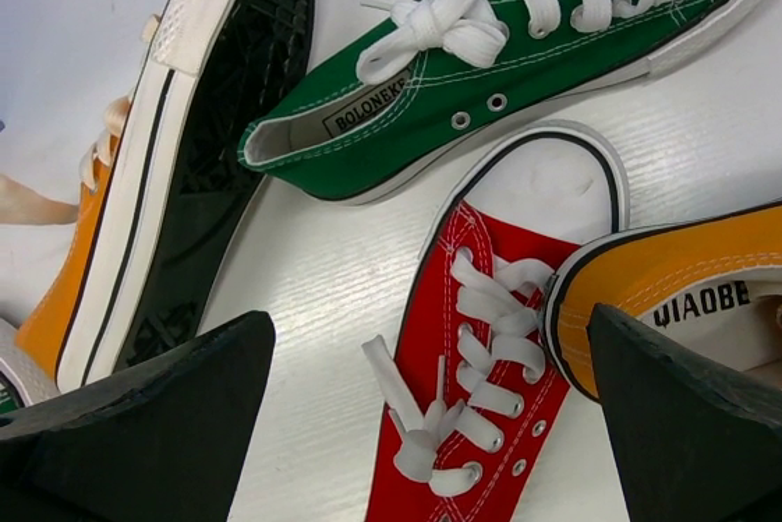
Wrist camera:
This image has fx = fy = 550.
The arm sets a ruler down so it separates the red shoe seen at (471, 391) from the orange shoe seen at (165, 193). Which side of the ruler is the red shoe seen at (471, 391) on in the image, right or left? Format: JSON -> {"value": "right"}
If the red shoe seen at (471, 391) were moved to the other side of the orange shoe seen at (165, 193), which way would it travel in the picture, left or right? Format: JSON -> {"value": "left"}
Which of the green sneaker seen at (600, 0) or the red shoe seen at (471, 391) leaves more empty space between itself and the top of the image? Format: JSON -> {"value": "the red shoe"}
